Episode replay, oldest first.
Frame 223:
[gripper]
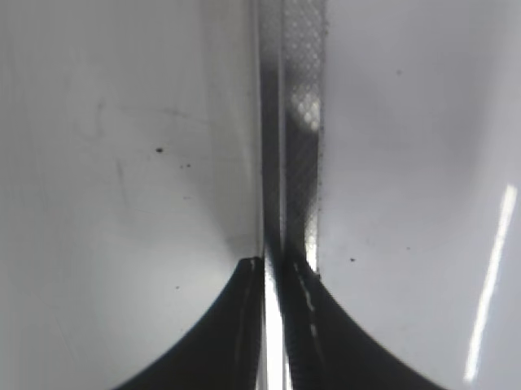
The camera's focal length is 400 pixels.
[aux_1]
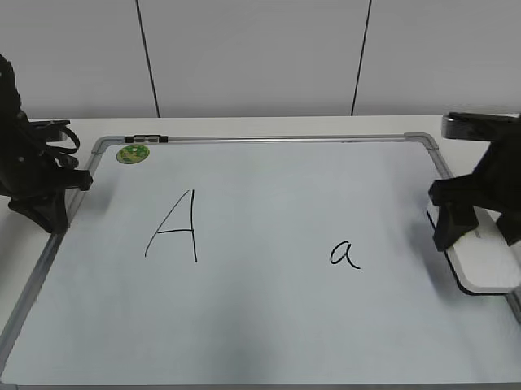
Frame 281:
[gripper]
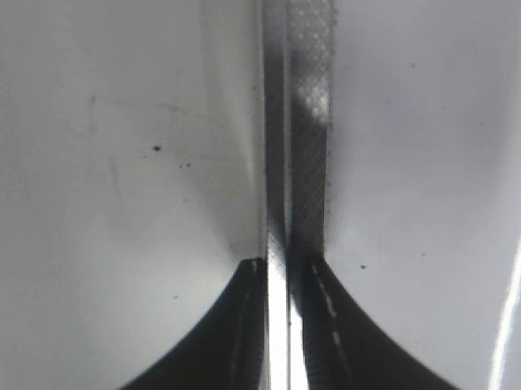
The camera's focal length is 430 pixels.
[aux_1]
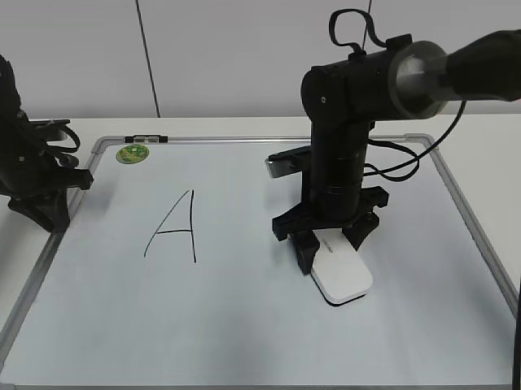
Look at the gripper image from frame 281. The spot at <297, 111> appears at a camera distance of 10.4 cm.
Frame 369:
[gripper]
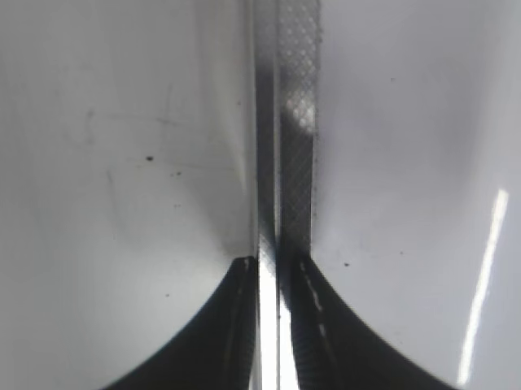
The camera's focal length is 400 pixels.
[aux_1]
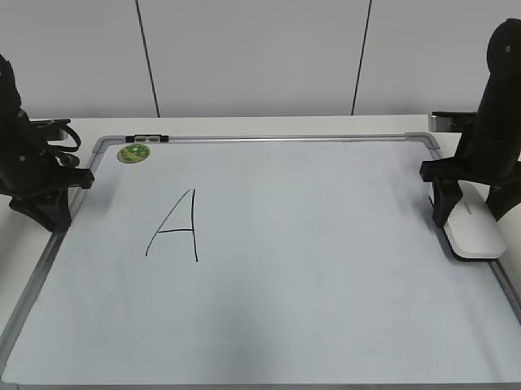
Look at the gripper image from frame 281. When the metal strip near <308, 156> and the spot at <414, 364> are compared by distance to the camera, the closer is the spot at <414, 364>.
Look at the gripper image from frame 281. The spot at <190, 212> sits 12.4 cm from the camera.
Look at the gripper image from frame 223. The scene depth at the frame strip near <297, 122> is 11.1 cm.
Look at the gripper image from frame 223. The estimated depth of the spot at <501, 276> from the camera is 13.4 cm.
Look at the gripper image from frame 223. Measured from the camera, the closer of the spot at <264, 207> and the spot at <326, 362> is the spot at <326, 362>.
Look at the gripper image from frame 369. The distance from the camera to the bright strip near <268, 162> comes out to 11.0 cm.
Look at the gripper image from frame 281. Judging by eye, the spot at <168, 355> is 7.6 cm from the camera.
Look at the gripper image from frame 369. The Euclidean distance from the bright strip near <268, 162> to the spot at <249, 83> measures 2.1 cm.
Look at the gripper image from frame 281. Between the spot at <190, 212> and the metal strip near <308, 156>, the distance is 3.8 cm.
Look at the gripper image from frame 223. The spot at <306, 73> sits 10.7 cm from the camera.
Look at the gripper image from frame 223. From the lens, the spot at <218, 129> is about 11.4 cm away.
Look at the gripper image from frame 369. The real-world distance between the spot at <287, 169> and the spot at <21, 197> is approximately 7.6 cm.
